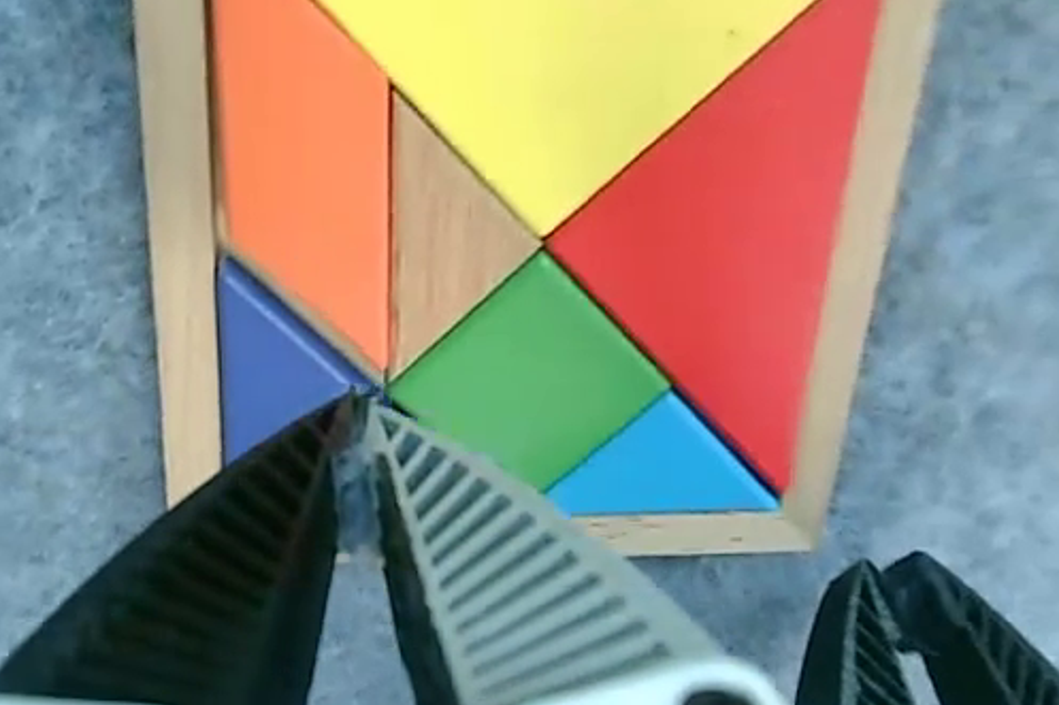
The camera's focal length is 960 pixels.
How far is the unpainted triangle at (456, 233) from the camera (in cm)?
16.0
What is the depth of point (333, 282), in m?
0.159
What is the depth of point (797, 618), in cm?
19.9
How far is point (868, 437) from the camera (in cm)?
18.7
